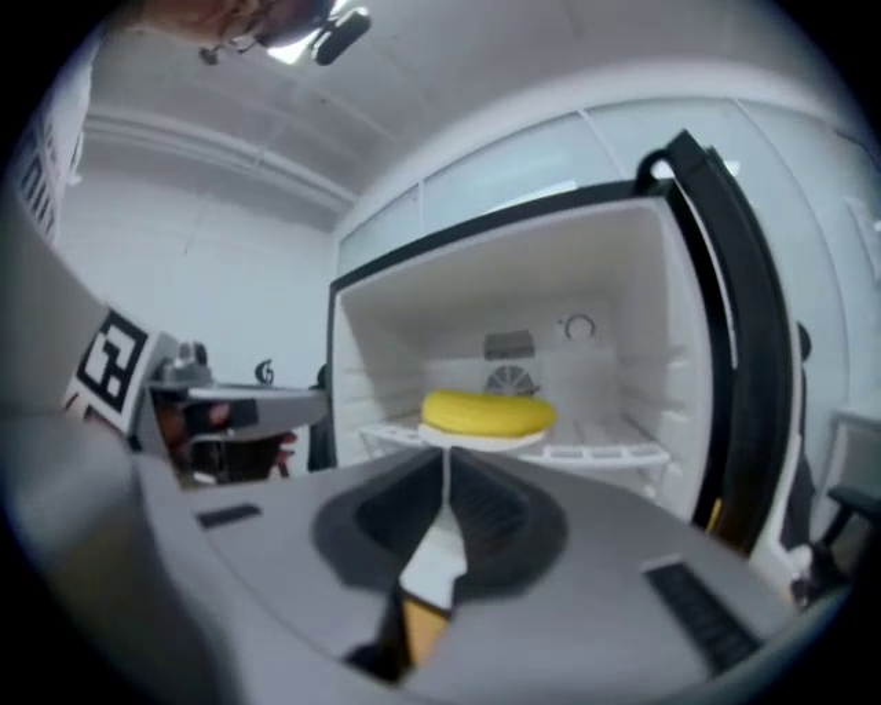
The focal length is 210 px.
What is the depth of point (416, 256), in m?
0.198
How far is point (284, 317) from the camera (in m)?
1.552
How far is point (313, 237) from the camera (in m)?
1.769
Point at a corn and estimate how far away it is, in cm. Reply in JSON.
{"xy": [454, 412], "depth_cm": 20.2}
